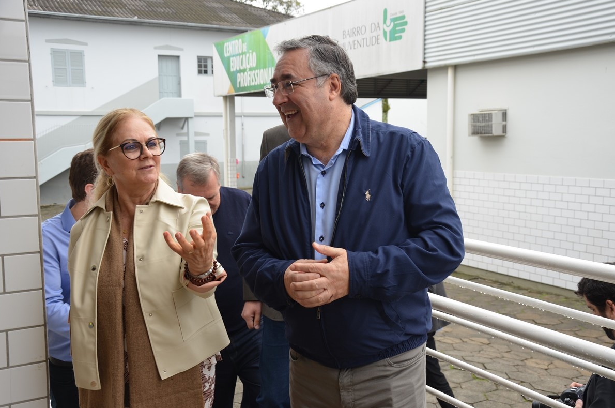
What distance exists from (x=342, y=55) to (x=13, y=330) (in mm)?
1705

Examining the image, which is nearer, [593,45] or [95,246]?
[95,246]

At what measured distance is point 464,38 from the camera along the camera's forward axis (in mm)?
8817

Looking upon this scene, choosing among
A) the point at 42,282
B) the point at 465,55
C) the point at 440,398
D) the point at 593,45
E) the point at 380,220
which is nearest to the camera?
the point at 380,220

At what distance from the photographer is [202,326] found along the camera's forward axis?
226 cm

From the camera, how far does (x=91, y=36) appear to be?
22968mm

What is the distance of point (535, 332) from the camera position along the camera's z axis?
2037 mm

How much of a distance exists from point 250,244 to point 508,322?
1.04 meters

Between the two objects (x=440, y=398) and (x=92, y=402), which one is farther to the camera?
(x=440, y=398)

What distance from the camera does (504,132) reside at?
8.53 meters

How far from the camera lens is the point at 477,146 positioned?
29.7ft

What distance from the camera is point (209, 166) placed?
319 centimetres

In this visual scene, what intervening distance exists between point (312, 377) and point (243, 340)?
3.60 feet

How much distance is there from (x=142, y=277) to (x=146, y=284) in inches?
1.2

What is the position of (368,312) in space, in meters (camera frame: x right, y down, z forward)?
(0.20, 0.37, 1.89)

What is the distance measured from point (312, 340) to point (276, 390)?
1002mm

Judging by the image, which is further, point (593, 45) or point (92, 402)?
point (593, 45)

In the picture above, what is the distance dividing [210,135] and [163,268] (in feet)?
77.0

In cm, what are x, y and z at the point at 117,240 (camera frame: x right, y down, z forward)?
(-75, 14, 221)

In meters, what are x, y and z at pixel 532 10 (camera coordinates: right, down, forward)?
(3.14, -2.71, 7.85)

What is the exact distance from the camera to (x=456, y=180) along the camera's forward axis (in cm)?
952

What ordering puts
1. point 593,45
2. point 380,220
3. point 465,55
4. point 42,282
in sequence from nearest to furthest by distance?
point 380,220 < point 42,282 < point 593,45 < point 465,55

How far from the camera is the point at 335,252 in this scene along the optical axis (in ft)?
5.81
